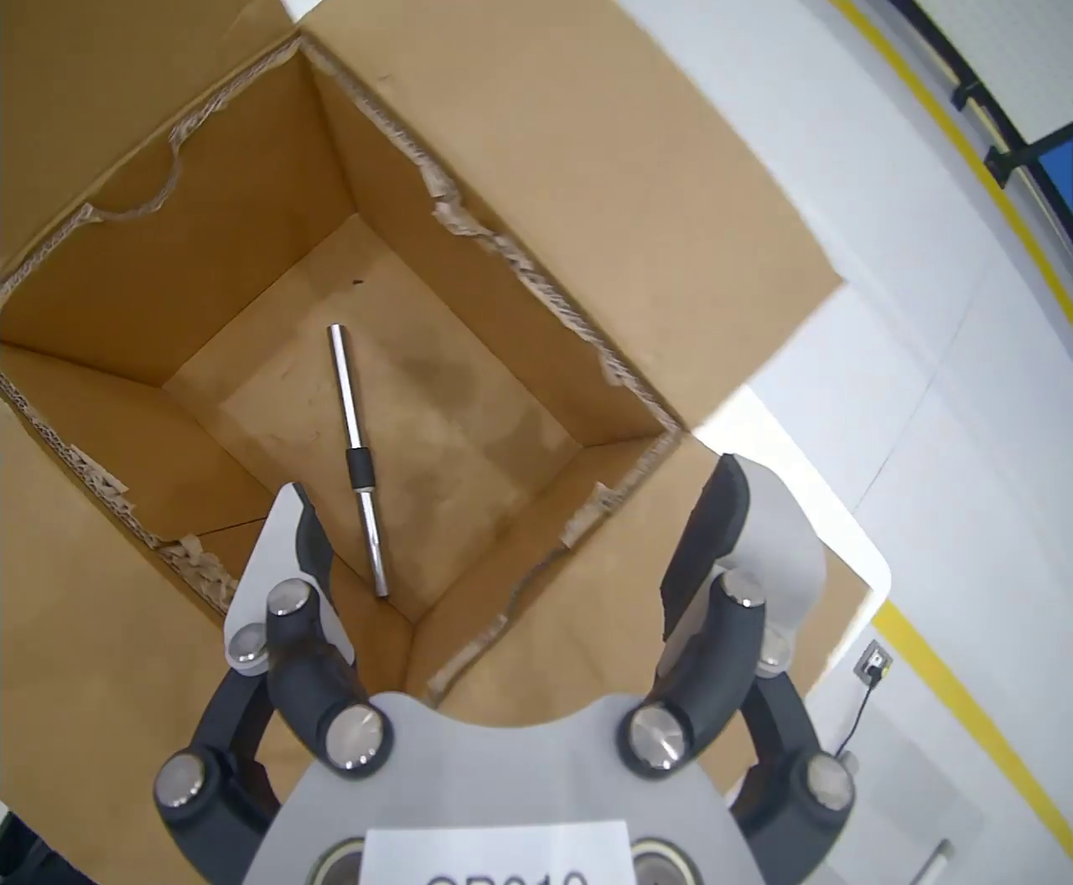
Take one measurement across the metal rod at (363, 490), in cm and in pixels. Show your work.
Actual size ~ 22.3 cm
Edge pixels: (338, 324), (380, 597)
Size in the image = sqrt((380 - 338)**2 + (597 - 324)**2) = 276 px
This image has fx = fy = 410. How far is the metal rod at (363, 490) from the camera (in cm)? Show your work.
Distance from the camera = focal length * actual size / size in the image = 410 * 22.3 / 276 = 33.1 cm
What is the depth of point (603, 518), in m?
0.217
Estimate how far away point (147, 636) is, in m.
0.174
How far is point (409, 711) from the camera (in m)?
0.062
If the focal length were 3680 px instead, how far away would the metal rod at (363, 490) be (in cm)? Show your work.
Distance from the camera = focal length * actual size / size in the image = 3680 * 22.3 / 276 = 297.3 cm
